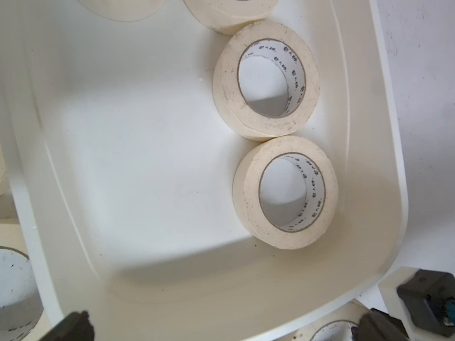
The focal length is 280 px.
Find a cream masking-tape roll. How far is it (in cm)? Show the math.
Location: (266, 42)
Endpoints: (249, 25), (280, 135)
Size in the image = sqrt((280 - 249)**2 + (135 - 25)**2) = 114 px
True size ~ 11.4 cm
Depth = focal length * true size / size in the image = 280 * 11.4 / 114 = 28.0 cm
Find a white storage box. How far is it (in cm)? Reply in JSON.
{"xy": [123, 152], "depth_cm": 28.4}
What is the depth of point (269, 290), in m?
0.279
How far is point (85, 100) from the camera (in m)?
0.276
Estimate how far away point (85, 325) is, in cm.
9.2
